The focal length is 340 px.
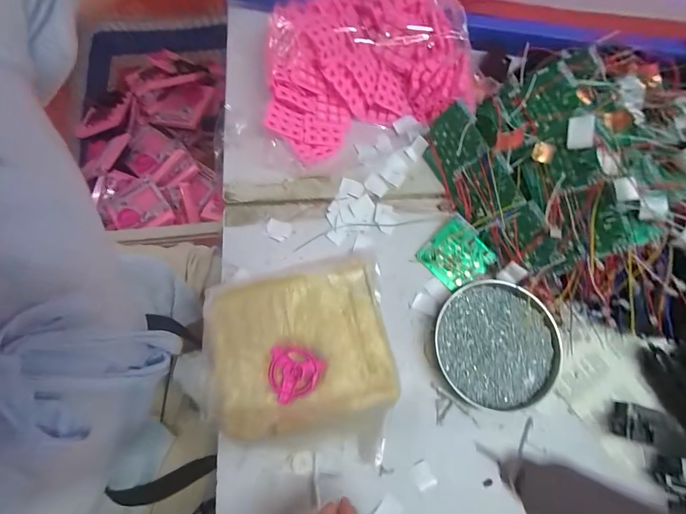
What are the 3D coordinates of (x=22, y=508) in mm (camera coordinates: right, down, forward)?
(-190, 149, 202)

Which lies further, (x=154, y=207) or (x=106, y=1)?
(x=106, y=1)

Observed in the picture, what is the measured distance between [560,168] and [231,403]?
41.9 cm

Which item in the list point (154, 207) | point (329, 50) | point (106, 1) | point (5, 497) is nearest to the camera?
point (5, 497)

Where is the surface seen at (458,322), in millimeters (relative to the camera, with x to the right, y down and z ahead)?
(131, 75, 388)

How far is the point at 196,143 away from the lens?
40.32 inches

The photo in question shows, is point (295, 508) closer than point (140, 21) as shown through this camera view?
Yes

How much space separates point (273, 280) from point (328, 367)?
0.359 feet

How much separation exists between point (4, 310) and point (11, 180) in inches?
3.14

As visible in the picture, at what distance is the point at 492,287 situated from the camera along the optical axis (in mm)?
397

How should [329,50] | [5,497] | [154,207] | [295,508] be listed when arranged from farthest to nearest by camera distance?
[154,207] → [329,50] → [295,508] → [5,497]

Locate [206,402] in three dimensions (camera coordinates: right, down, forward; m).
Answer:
(-0.134, 0.143, 0.333)

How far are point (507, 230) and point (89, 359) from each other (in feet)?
1.37

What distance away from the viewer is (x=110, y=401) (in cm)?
26.9

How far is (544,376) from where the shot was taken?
36.8 cm

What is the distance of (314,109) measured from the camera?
0.44 meters

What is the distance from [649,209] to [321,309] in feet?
1.11

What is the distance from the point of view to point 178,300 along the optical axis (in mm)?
437

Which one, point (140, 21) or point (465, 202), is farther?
point (140, 21)

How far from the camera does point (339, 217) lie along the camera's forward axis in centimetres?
42.3

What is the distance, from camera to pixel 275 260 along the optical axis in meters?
0.41

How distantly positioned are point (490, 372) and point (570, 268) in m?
0.14

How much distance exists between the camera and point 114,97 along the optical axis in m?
1.03
